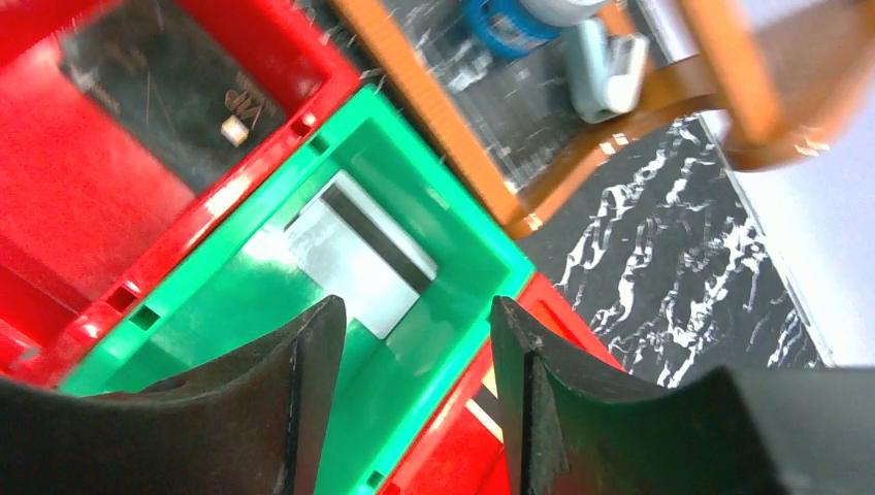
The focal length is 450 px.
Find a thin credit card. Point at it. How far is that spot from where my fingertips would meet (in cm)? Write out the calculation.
Where the fingertips would meet: pixel (414, 305), depth ≈ 14.9 cm
Thin credit card: pixel (143, 61), depth ≈ 20.9 cm
Ahead = object depth - fingertip depth = 20.9 - 14.9 = 6.0 cm
Right of the fingertips ≈ -13.1 cm
Down from the fingertips ≈ -10.8 cm
Straight-line distance = √(ahead² + right² + down²) = √(6.0² + (-13.1)² + (-10.8)²) = 18.0 cm
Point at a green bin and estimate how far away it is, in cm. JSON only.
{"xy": [238, 289], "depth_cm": 23.5}
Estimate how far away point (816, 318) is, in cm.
48.8
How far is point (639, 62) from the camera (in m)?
0.302
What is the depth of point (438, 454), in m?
0.284
